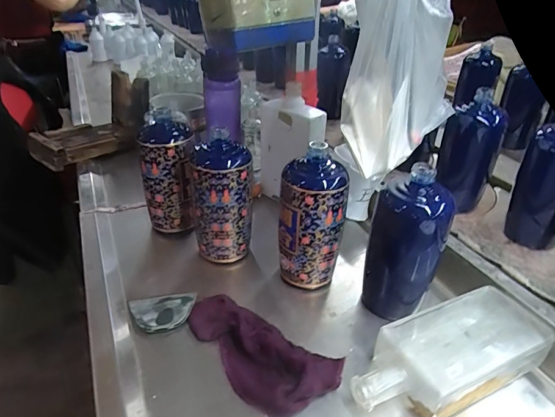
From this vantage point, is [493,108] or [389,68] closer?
[389,68]

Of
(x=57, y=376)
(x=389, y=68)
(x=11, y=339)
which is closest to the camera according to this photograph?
(x=389, y=68)

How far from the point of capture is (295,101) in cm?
62.9

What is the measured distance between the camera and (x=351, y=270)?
571mm

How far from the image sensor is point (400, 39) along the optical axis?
44.3 centimetres

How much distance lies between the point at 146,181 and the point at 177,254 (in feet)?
0.39

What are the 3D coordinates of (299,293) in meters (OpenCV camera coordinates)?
(0.029, 0.113, 0.527)

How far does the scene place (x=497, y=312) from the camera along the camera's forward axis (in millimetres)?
446

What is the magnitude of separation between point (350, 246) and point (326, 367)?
249mm

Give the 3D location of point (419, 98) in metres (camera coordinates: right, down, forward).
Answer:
(0.185, -0.143, 0.516)

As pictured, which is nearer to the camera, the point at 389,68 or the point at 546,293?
the point at 389,68

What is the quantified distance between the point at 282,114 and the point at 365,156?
200mm

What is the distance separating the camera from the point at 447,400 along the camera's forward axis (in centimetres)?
36.6

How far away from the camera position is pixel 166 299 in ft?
1.61

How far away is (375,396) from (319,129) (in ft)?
1.30

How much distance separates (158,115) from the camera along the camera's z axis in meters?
0.56

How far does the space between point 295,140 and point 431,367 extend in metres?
0.39

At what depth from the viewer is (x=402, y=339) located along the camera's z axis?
402 mm

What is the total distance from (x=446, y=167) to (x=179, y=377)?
49.6 centimetres

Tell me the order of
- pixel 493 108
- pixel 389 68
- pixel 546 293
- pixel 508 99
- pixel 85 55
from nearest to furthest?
pixel 389 68, pixel 546 293, pixel 493 108, pixel 508 99, pixel 85 55

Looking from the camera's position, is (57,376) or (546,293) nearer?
(546,293)

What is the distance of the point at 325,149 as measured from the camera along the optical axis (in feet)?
1.52

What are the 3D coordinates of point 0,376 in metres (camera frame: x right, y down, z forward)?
(-0.752, 0.456, 1.075)
